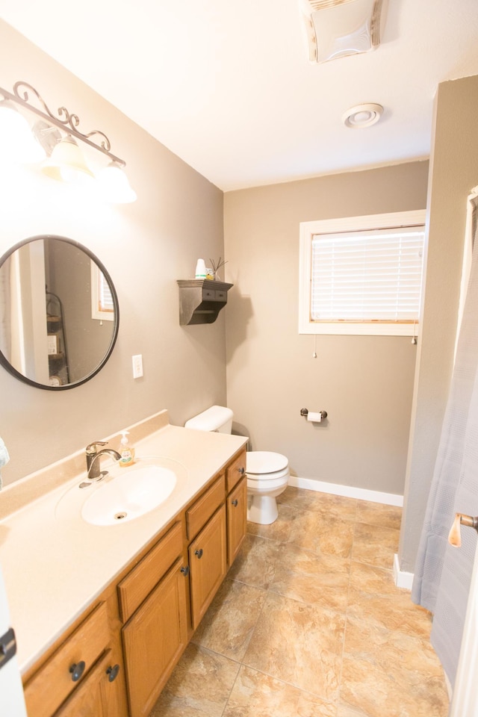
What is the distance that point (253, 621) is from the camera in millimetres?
1575

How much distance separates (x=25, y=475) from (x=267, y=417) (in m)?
1.88

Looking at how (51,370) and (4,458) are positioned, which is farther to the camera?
(51,370)

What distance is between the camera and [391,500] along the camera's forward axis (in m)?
2.48

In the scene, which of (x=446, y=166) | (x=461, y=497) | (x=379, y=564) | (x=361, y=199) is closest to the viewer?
(x=461, y=497)

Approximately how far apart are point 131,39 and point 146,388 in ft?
4.84

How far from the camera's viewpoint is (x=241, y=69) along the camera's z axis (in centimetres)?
130

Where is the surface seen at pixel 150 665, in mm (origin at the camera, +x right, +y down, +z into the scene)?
(-293, 1017, 1058)

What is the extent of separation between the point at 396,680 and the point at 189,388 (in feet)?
5.74

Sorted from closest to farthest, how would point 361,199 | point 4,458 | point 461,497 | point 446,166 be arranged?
1. point 4,458
2. point 461,497
3. point 446,166
4. point 361,199

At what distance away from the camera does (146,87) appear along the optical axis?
1.39m

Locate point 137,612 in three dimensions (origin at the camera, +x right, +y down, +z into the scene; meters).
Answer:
(-0.31, 0.79, 0.99)

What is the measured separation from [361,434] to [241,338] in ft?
4.01

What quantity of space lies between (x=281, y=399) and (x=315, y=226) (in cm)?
138

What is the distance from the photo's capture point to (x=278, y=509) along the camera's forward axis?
2.46 meters

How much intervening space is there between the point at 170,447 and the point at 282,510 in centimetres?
126

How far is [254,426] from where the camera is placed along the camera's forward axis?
281 centimetres

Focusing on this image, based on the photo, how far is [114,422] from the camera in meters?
1.59

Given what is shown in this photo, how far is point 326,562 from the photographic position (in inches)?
76.4

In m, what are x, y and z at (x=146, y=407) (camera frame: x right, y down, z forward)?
(-0.52, 0.28, 1.81)

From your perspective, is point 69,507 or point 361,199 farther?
point 361,199

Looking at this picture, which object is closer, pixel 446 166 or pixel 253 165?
pixel 446 166

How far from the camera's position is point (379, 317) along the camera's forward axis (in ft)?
7.68
